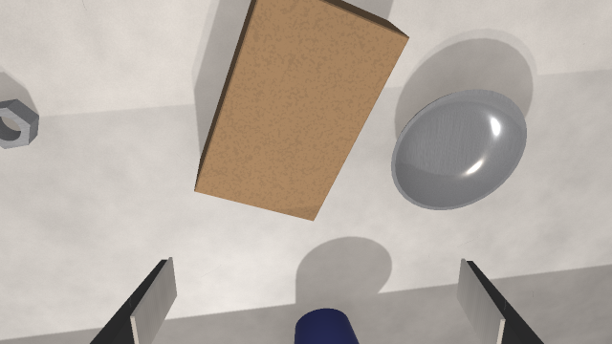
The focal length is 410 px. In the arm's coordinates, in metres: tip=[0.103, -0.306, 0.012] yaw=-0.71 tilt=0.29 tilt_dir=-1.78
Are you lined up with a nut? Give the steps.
Nut: pixel (24, 121)
Going straight down, the gripper lands at: (290, 142)
Offset right in the image ~ -0.158 m
Offset up in the image ~ 0.012 m
Image right, in the arm's axes = (cos(yaw), sin(yaw)) = (cos(-0.71), sin(-0.71)) = (0.758, -0.652)
Image up, in the arm's axes = (-sin(yaw), cos(yaw)) = (0.652, 0.758)
Move = offset right * image right + offset up * image up = -0.158 * (0.758, -0.652) + 0.012 * (0.652, 0.758) = (-0.112, 0.112) m
New position = tip + move = (0.103, -0.306) + (-0.112, 0.112) = (-0.009, -0.194) m
Length of the move = sqrt((-0.112)**2 + 0.112**2) = 0.158 m
Lined up (within 0.02 m)? 0.158 >= 0.02, so no
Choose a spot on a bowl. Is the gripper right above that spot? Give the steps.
Bowl: pixel (458, 149)
Going straight down, the gripper lands at: (290, 142)
Offset right in the image ~ 0.128 m
Offset up in the image ~ -0.037 m
Image right, in the arm's axes = (cos(yaw), sin(yaw)) = (cos(-0.71), sin(-0.71)) = (0.758, -0.652)
Image up, in the arm's axes = (-sin(yaw), cos(yaw)) = (0.652, 0.758)
Move = offset right * image right + offset up * image up = 0.128 * (0.758, -0.652) + (-0.037) * (0.652, 0.758) = (0.073, -0.112) m
New position = tip + move = (0.103, -0.306) + (0.073, -0.112) = (0.176, -0.418) m
Length of the move = sqrt(0.073**2 + (-0.112)**2) = 0.134 m
Lined up (within 0.02 m)? 0.134 >= 0.02, so no
